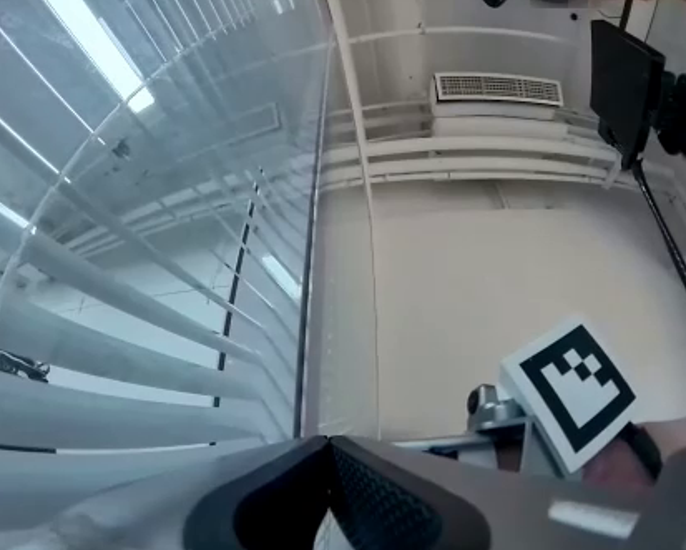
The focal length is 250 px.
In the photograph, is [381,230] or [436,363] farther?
[381,230]

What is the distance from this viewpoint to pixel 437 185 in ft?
7.192

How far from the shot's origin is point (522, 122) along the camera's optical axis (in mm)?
1658

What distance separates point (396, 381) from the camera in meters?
1.448

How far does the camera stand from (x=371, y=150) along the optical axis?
5.346 ft

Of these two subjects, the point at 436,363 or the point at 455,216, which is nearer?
the point at 436,363

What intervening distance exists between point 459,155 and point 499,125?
409 mm

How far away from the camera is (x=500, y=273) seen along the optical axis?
1.753 metres

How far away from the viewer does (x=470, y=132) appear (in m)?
1.705

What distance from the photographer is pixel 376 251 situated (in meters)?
1.887

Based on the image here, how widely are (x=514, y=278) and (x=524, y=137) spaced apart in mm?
1154

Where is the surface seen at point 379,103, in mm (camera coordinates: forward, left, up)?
(1903, -318, 1419)

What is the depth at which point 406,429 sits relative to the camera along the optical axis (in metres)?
1.316

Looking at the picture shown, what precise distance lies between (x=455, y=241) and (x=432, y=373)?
40.12 inches

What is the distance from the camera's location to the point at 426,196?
212.4 centimetres

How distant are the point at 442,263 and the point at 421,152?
0.833 metres

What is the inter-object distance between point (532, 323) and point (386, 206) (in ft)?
4.687

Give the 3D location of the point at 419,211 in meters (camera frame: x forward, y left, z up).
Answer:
(2.047, -0.632, 0.527)

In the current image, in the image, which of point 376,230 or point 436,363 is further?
point 376,230

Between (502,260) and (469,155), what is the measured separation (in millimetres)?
842

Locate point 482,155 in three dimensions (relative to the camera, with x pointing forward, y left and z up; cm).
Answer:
(180.3, -110.0, 95.5)
